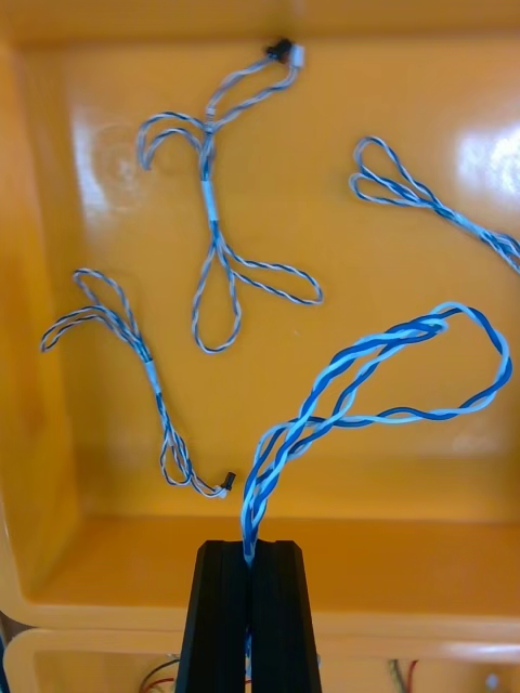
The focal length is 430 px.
Give the depth of the spot at (289, 26) relative to the camera. [inches] No need to be exact. Use a full sentence.
Answer: The estimated depth of the spot at (289, 26) from the camera is 8 inches.
Give the depth of the spot at (105, 435) relative to the camera. [inches] No need to be exact. Use a full sentence.
Answer: The estimated depth of the spot at (105, 435) from the camera is 10 inches.
Give the depth of the spot at (116, 90) relative to the camera. [inches] No need to be exact. Use a full sentence.
Answer: The estimated depth of the spot at (116, 90) from the camera is 8 inches.
Give the depth of the spot at (134, 611) relative to the camera. [inches] No need to be exact. Use a full sentence.
Answer: The estimated depth of the spot at (134, 611) from the camera is 9 inches.
Give the depth of the spot at (129, 642) relative to the camera. [inches] No need to be exact. Use a full sentence.
Answer: The estimated depth of the spot at (129, 642) from the camera is 9 inches.
Give the depth of the spot at (86, 688) relative to the camera. [inches] No need to be exact. Use a full sentence.
Answer: The estimated depth of the spot at (86, 688) from the camera is 12 inches.
